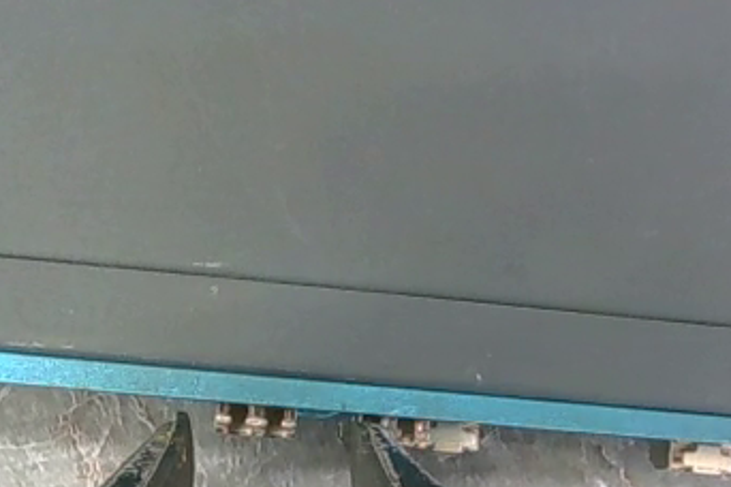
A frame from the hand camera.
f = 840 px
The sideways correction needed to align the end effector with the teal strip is 4.3 cm to the right.
